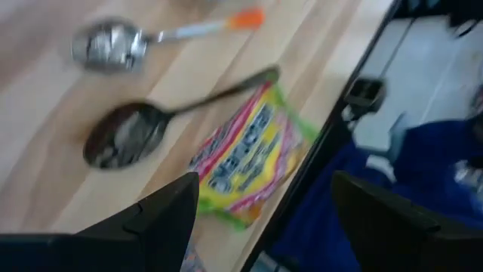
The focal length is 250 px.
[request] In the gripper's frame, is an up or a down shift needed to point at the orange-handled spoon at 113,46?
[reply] up
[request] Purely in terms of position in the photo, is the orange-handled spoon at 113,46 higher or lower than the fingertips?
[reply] higher
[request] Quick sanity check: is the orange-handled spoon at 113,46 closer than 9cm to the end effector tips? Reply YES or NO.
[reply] NO
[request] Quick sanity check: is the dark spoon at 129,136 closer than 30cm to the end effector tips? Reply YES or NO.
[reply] YES
